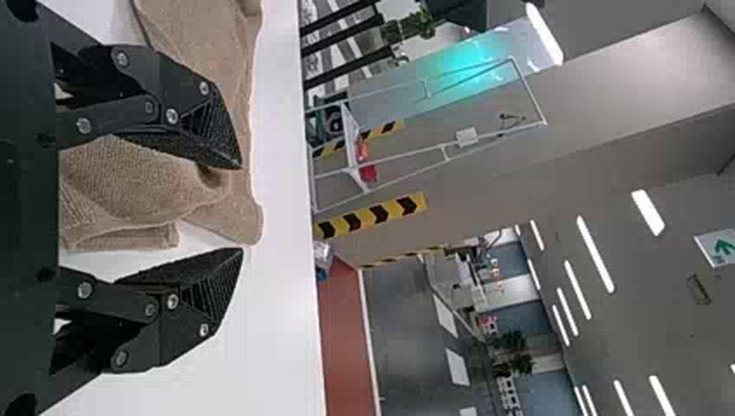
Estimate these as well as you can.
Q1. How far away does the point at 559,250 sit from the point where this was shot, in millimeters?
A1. 8442 mm

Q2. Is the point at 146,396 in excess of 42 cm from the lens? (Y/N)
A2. N

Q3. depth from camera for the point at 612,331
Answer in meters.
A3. 6.241 m

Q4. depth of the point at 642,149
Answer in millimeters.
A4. 2175 mm

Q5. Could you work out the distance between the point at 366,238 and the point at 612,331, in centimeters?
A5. 572.2 cm

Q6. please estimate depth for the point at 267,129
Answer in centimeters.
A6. 58.0 cm

